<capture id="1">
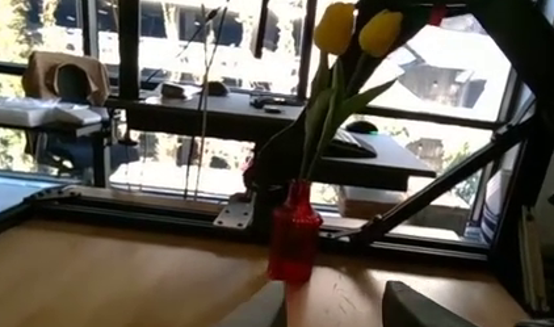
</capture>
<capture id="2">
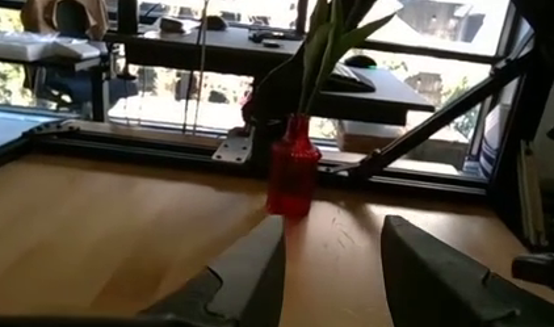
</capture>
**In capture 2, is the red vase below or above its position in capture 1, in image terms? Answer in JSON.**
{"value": "above"}

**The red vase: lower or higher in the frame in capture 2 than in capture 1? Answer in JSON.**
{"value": "higher"}

